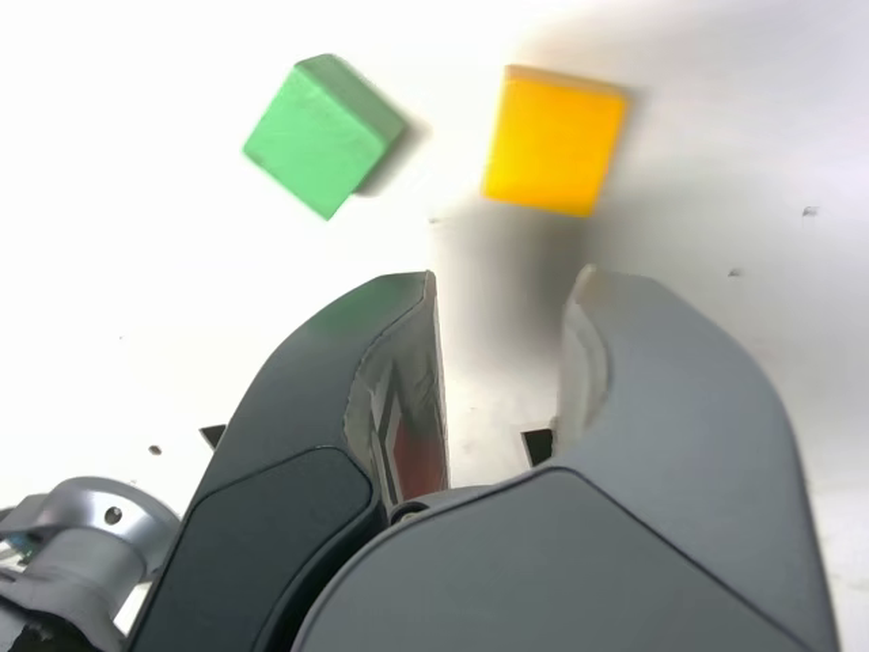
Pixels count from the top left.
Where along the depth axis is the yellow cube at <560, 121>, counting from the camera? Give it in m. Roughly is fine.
I'd estimate 0.17 m.
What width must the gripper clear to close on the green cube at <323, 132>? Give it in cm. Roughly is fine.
Just about 4 cm.
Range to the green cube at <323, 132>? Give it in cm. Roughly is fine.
18 cm or so.
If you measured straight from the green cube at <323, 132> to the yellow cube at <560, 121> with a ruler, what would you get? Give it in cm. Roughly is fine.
Approximately 8 cm.
